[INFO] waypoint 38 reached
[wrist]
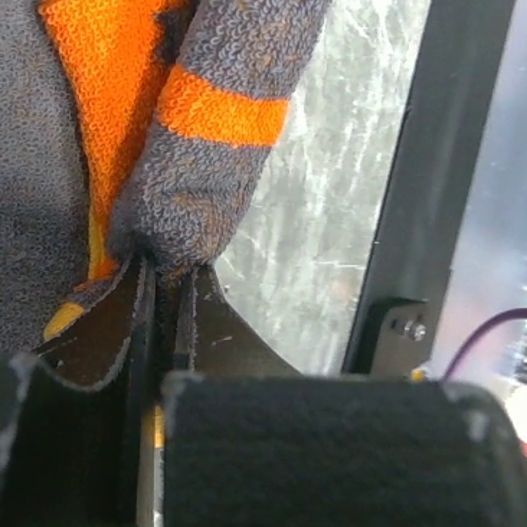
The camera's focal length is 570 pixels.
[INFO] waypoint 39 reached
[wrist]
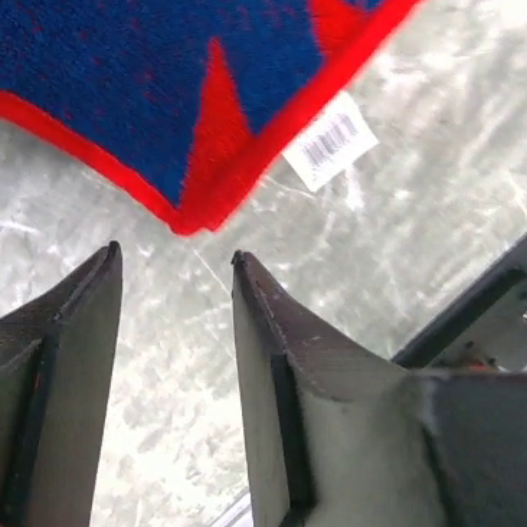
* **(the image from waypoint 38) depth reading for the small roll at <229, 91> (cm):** 11.5
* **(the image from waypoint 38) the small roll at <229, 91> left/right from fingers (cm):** 1.2 to the right
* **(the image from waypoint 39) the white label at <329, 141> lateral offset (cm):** 5.2 to the right
